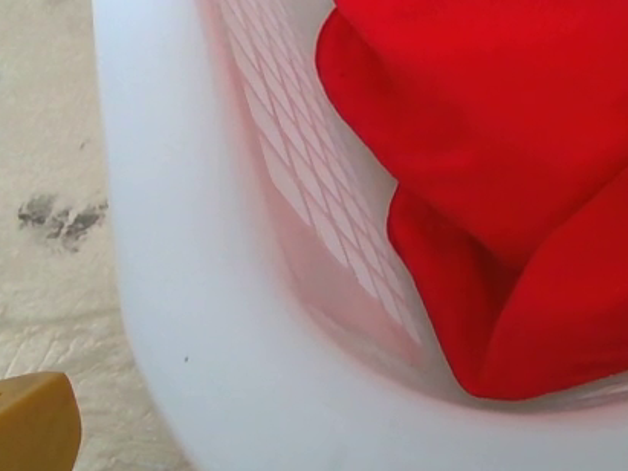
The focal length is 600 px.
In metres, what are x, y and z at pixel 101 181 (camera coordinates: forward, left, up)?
(0.205, 0.070, 0.018)

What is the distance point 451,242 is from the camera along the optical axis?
160 millimetres

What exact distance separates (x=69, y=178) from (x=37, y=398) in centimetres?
13.2

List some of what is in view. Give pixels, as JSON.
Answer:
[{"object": "white plastic basket", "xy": [179, 282]}]

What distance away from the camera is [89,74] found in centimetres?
23.7

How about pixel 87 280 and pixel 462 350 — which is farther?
pixel 87 280

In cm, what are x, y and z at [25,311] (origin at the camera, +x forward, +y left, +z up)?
(18.4, 8.3, -2.1)

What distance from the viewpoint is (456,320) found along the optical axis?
150mm

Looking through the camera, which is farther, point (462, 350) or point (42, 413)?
point (462, 350)

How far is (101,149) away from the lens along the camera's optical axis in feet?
0.697

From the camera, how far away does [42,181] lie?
0.688 ft

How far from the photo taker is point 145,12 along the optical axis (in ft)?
0.318

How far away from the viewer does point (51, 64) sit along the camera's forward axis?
243 mm

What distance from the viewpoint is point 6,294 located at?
0.617ft

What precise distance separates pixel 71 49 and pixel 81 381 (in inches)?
5.58

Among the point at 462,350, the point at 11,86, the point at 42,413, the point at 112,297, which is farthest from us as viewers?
the point at 11,86

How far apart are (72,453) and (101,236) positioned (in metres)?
0.101

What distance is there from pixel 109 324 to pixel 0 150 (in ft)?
0.292
